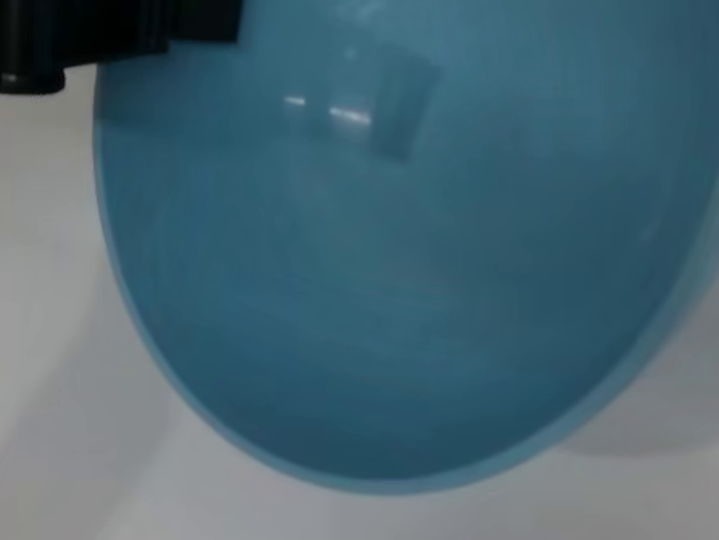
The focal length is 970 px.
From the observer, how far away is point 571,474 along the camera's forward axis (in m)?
0.246

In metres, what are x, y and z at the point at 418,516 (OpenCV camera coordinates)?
(0.016, 0.065, 0.261)

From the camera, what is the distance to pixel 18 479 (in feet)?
1.112

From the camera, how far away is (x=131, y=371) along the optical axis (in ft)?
1.093

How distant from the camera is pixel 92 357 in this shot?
0.344m

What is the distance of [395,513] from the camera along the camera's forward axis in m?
0.265

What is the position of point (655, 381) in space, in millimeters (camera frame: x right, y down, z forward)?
(73, 27, 244)

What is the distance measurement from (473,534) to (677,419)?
5.9cm

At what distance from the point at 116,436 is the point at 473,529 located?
0.132 meters

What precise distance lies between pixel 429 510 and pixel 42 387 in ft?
0.530

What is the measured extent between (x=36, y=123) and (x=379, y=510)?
24.1cm

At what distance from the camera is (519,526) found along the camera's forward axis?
247mm

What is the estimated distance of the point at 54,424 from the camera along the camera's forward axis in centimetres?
34.1

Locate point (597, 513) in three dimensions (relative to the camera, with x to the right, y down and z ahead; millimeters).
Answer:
(57, 58, 239)

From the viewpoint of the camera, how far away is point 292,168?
0.766 feet

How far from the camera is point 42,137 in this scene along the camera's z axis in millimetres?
407
